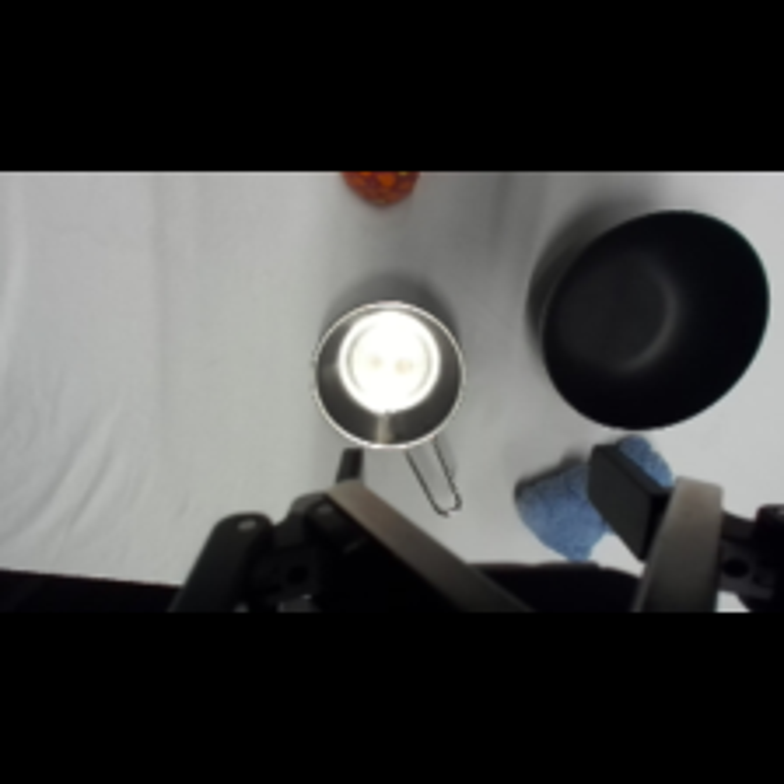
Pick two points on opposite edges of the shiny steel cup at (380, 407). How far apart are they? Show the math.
Physical size ≈ 12.3 cm
Edge pixels: (320, 407), (456, 407)
Apparent size = 456 − 320 = 136 px
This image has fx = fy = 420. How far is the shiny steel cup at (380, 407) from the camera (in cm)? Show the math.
Distance from the camera = focal length × physical size ÷ apparent size = 420 × 12.3 ÷ 136 = 38.0 cm
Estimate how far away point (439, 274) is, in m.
0.383
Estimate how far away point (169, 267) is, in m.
0.383
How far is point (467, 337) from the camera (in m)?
0.400
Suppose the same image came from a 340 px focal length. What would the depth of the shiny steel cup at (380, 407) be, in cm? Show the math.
Distance from the camera = focal length × physical size ÷ apparent size = 340 × 12.3 ÷ 136 = 30.8 cm
